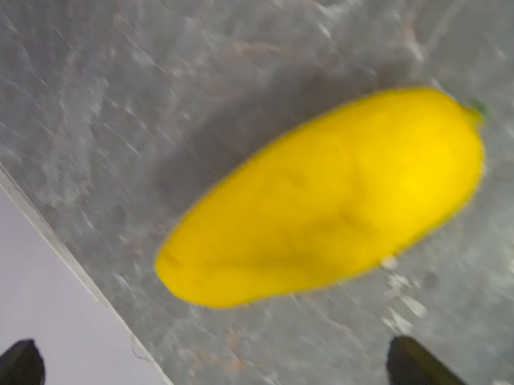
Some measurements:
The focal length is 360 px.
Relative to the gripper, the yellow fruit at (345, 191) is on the right.
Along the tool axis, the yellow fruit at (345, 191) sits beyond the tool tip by 3.2 cm.
